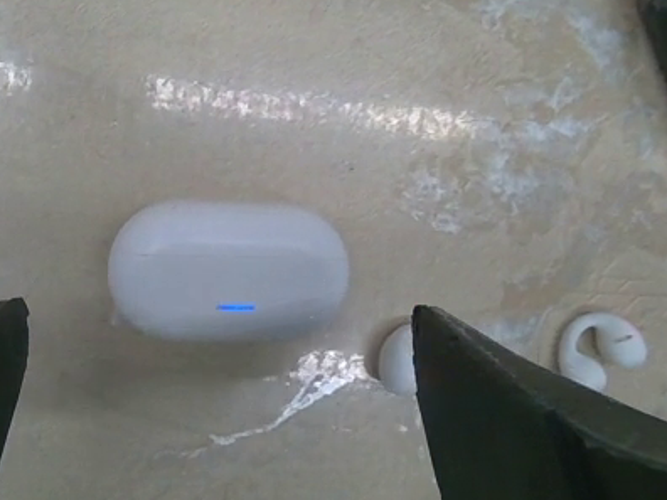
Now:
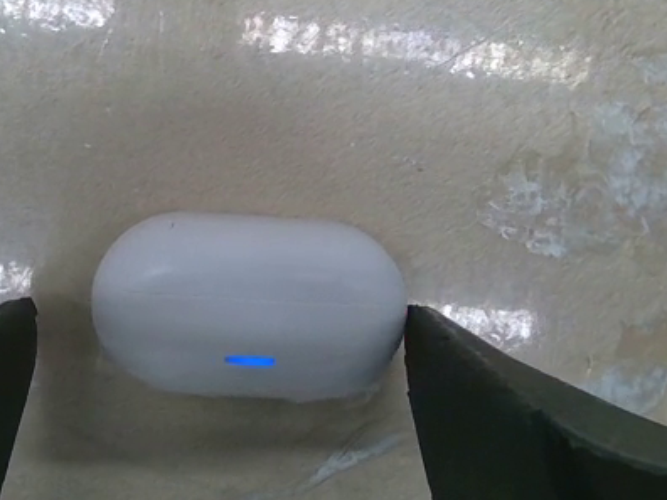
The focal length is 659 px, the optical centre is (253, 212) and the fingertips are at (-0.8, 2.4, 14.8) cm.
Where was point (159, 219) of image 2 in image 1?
[160, 205]
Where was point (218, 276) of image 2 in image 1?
[210, 244]
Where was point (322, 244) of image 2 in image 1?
[286, 219]
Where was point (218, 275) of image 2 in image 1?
[210, 243]
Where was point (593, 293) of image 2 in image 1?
[482, 260]
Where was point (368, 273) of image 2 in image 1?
[323, 245]
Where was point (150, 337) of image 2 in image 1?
[160, 291]
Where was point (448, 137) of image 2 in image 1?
[371, 143]
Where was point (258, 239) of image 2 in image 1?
[239, 217]
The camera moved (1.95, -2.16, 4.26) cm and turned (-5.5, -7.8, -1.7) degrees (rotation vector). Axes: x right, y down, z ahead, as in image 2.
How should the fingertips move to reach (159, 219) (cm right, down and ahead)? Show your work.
In image 1: (160, 205)
Lens distortion: small
Corrected for the turn = (160, 205) rotated by (5.5, 7.8, 1.7) degrees = (251, 140)
Disparity in x = 251 - 159 = 92 px
Pixels from centre = 251 - 253 = -2 px
Depth = (focal length * move right - pixels from centre * move ahead) / disparity = (659 * 1.95 - (-2) * 4.26) / 92 = (1285.05 - (-8.52)) / 92 = 1293.57 / 92 = 14.1 cm
Right of the camera = (x - centre x) * depth / focal length = (159 - 253) * 14.1 / 659 = -2.0 cm
Down from the camera = (y - centre y) * depth / focal length = (219 - 212) * 14.1 / 659 = 0.1 cm
Offset = (right, down, depth) - fingertips = (-2.0, 0.1, 14.1) - (-0.8, 2.4, 14.8) = (-1.2, -2.3, -0.7) cm
Is that point where the fingertips would close? no
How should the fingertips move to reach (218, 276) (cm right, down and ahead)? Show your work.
In image 1: (210, 244)
Lens distortion: small
Corrected for the turn = (210, 244) rotated by (5.5, 7.8, 1.7) degrees = (300, 181)
Disparity in y = 181 - 276 = -95 px
Pixels from centre = 181 - 212 = -31 px
Depth = (focal length * move down - pixels from centre * move ahead) / disparity = (659 * (-2.16) - (-31) * 4.26) / (-95) = (-1423.44 - (-132.06)) / (-95) = -1291.38 / (-95) = 13.6 cm
Right of the camera = (x - centre x) * depth / focal length = (218 - 253) * 13.6 / 659 = -0.7 cm
Down from the camera = (y - centre y) * depth / focal length = (276 - 212) * 13.6 / 659 = 1.3 cm
Offset = (right, down, depth) - fingertips = (-0.7, 1.3, 13.6) - (-0.8, 2.4, 14.8) = (0.1, -1.1, -1.2) cm
Is that point where the fingertips would close? maybe
